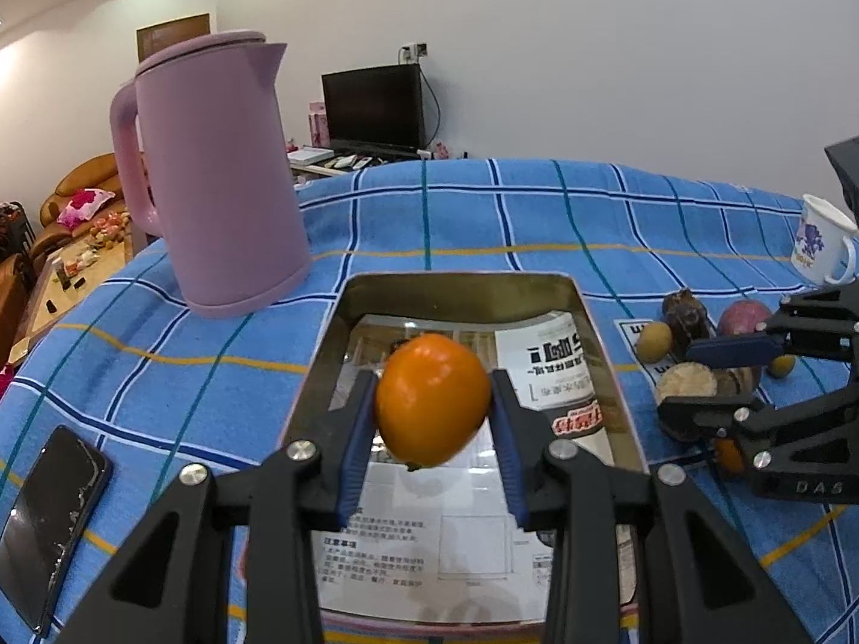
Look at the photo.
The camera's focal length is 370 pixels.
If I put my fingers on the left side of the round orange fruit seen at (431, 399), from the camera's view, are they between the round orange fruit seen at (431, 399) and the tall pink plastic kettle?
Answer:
yes
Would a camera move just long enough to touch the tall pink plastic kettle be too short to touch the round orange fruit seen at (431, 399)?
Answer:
no
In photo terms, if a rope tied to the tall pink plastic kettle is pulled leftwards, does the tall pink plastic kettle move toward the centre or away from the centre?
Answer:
away from the centre
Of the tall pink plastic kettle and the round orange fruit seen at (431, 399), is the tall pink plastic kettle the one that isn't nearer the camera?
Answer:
yes
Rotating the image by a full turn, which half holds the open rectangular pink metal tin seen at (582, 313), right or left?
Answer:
right
